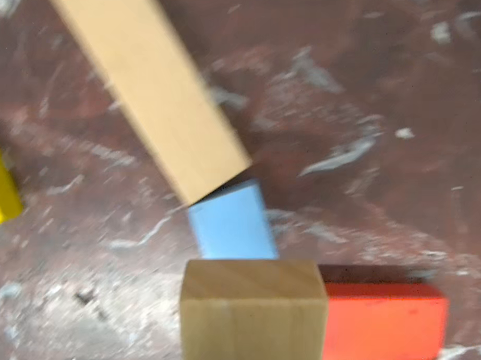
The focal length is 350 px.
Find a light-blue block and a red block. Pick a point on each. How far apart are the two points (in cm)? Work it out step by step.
Light-blue block: at (231, 230), depth ~ 14.3 cm
Red block: at (385, 319), depth ~ 15.3 cm
Offset across the image ~ 7.6 cm
Depth offset = 15.3 - 14.3 = 1.0 cm
Straight-line distance = sqrt(offset across the image**2 + depth offset**2) = sqrt(7.6**2 + 1.0**2) = 7.7 cm
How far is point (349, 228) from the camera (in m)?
0.161
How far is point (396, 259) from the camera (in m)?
0.164
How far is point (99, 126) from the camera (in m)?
0.149
